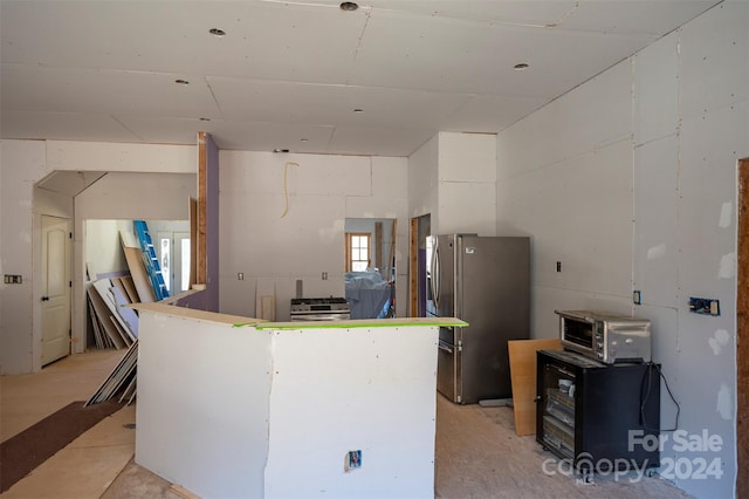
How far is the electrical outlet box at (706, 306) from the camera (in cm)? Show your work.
Edges: (688, 304), (720, 308)
True size ~ 18.9 cm
Size in the image = sqrt((720 - 688)**2 + (308 - 304)**2) = 32 px
Focal length ~ 450 px
Depth = focal length * true size / size in the image = 450 * 18.9 / 32 = 265.8 cm
